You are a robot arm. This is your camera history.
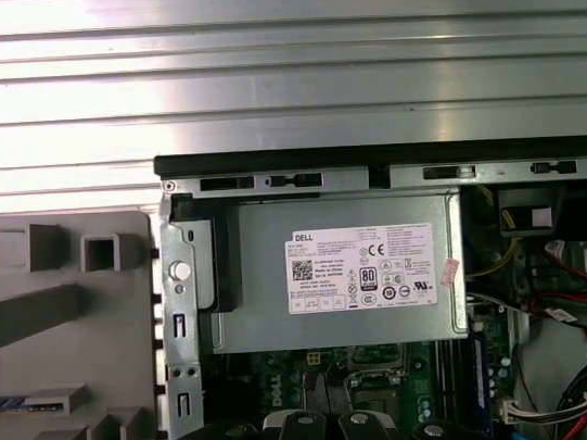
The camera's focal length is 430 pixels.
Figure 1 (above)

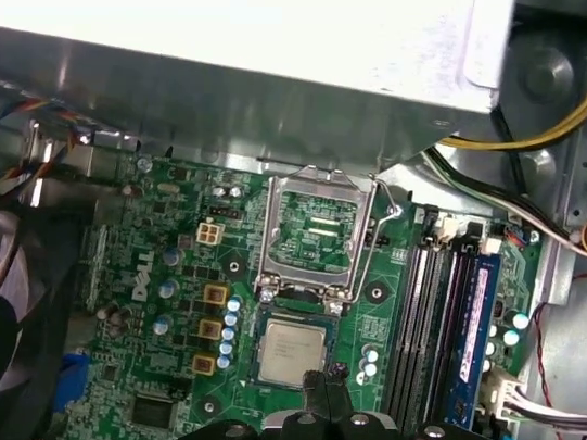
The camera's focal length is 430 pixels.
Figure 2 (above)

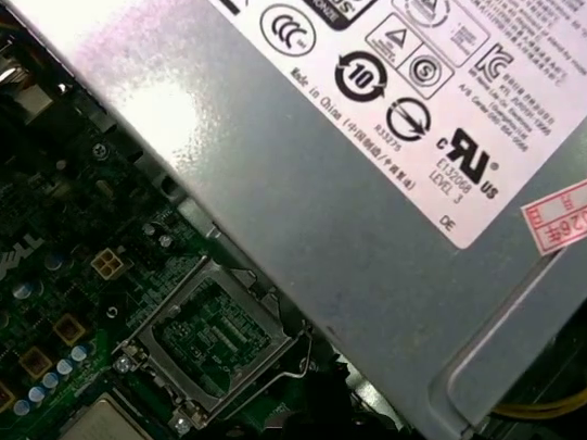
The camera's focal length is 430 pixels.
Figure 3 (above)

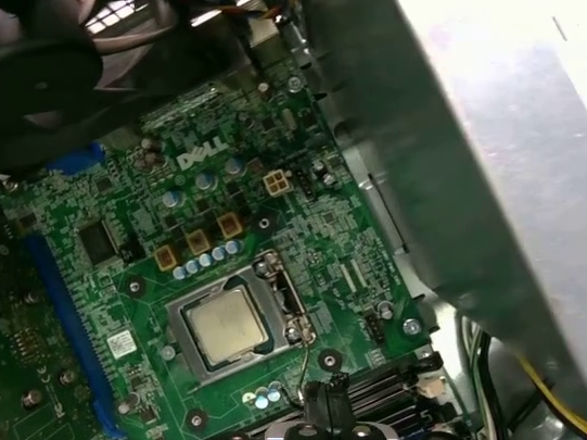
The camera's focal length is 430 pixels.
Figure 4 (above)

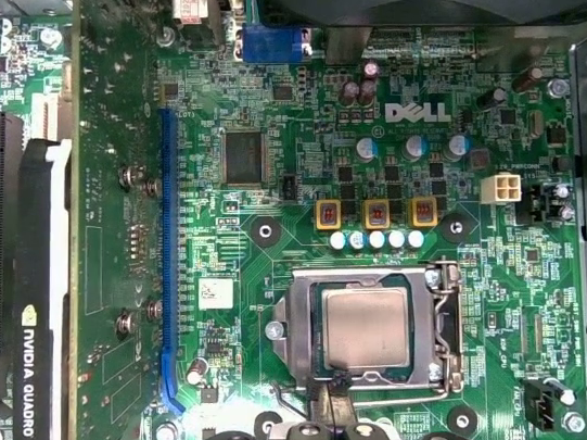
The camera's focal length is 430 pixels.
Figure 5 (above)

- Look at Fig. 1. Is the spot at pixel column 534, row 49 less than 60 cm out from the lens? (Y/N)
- Y
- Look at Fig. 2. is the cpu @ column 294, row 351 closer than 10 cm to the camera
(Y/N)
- N
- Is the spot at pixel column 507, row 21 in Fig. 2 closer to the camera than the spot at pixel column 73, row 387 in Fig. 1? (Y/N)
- Y
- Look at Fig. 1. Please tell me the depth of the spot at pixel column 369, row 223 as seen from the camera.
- 22.4 cm
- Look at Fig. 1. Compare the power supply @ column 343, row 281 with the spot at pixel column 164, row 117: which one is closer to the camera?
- the power supply @ column 343, row 281
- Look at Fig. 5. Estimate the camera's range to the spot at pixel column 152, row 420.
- 16.3 cm
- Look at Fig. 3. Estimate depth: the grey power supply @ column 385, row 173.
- 5.4 cm
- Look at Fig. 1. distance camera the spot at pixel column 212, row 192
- 21.4 cm
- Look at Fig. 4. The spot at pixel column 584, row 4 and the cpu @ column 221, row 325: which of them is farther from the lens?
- the cpu @ column 221, row 325
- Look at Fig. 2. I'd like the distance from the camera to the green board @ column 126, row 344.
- 22.5 cm
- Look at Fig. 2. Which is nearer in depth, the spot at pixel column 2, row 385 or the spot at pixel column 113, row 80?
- the spot at pixel column 113, row 80
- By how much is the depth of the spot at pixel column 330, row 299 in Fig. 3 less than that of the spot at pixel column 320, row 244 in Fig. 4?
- 16.0 cm
